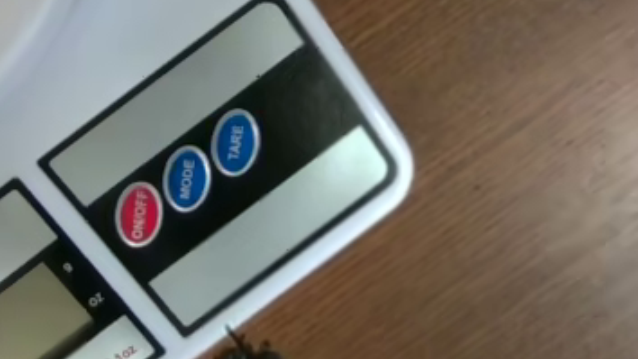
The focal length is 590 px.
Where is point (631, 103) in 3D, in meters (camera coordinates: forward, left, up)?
(0.174, -0.088, 0.021)

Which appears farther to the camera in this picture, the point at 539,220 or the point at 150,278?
the point at 539,220

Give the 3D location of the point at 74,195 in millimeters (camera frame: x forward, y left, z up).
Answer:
(132, 58, -4)

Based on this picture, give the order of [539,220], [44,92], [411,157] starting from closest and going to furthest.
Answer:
1. [44,92]
2. [411,157]
3. [539,220]

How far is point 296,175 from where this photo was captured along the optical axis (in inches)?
5.64

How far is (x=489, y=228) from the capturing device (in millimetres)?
170

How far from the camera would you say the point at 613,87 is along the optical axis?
0.173 metres

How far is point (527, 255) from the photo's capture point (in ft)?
0.566

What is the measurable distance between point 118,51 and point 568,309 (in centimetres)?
14.2

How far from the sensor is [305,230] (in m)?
0.146

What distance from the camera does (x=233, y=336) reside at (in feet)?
0.527

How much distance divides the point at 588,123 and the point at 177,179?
4.56 inches

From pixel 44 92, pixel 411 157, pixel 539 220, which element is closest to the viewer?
pixel 44 92

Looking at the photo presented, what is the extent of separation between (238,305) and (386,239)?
46 mm

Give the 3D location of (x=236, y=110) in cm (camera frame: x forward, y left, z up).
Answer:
(13.7, 2.0, 1.6)

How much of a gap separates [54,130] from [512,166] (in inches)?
4.80

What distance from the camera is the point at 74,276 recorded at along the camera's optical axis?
13.6 centimetres

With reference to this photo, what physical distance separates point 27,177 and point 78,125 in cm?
1.7

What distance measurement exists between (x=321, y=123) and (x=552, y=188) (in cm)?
7.3

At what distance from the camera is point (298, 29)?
0.452ft

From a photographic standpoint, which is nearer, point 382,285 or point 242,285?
point 242,285

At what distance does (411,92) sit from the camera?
16.4cm
